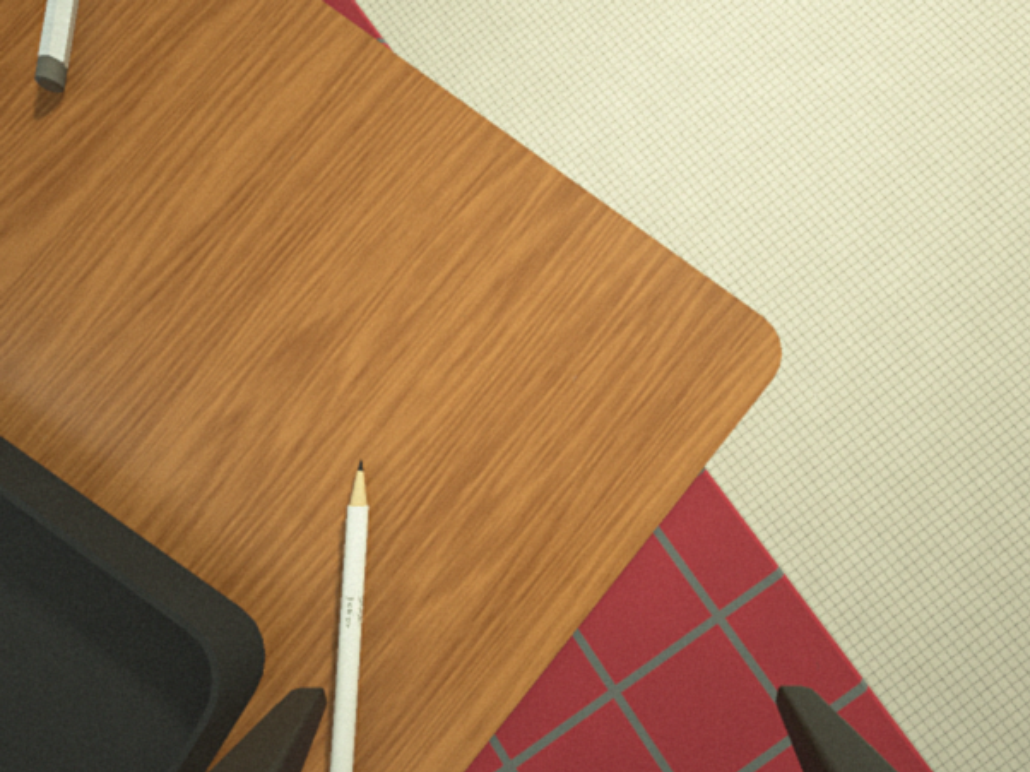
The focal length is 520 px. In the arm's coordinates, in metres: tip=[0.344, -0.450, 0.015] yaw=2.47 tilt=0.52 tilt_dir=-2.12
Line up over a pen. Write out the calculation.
Pen: pixel (348, 654)
Going straight down, the gripper lands at: (565, 607)
Gap right in the image ≈ -0.078 m
Gap up in the image ≈ -0.015 m
Image right, in the arm's axes = (cos(yaw), sin(yaw)) = (cos(2.47), sin(2.47)) = (-0.783, 0.622)
Image up, in the arm's axes = (-sin(yaw), cos(yaw)) = (-0.622, -0.783)
Move = gap right · image right + gap up · image up = -0.078 · (-0.783, 0.622) + (-0.015) · (-0.622, -0.783) = (0.070, -0.037) m
New position = tip + move = (0.344, -0.450) + (0.070, -0.037) = (0.414, -0.487) m
Distance to move = √(0.070² + (-0.037)²) = 0.079 m
Lined up to begin with (within 0.02 m)? 0.079 ≥ 0.02, so no
